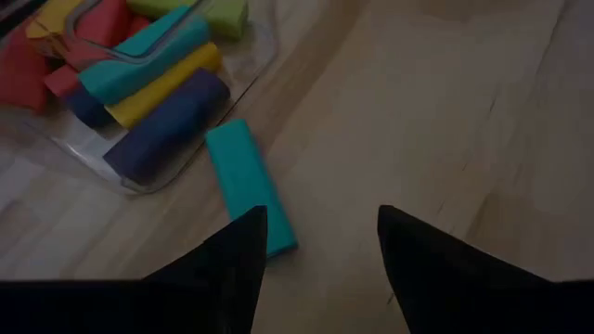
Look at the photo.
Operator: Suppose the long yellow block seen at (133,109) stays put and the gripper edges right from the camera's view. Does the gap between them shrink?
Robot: no
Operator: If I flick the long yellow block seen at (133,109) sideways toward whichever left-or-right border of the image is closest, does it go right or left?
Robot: left
